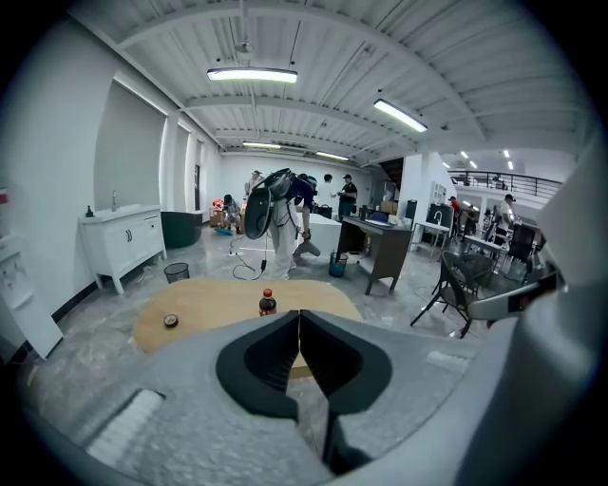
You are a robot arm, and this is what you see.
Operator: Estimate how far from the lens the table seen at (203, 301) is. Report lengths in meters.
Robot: 0.56
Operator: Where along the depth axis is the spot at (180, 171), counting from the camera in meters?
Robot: 2.62
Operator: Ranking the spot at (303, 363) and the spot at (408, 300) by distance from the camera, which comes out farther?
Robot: spot at (408, 300)
